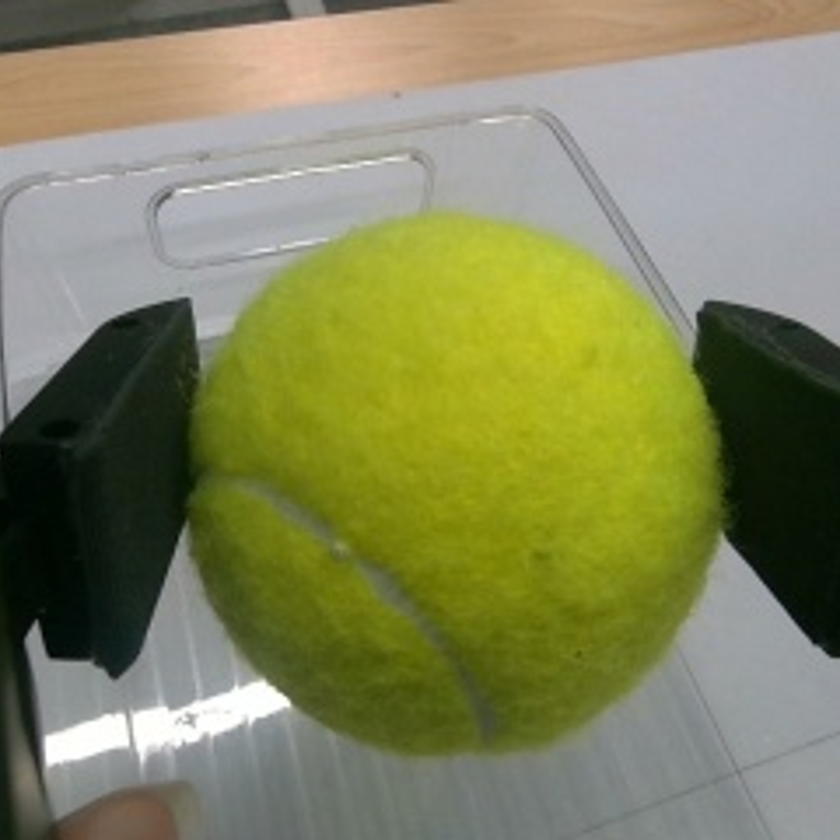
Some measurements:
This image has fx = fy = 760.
Query: Give me the width of the yellow-green tennis ball, please.
Options: 67 millimeters | 117 millimeters | 38 millimeters
Result: 67 millimeters
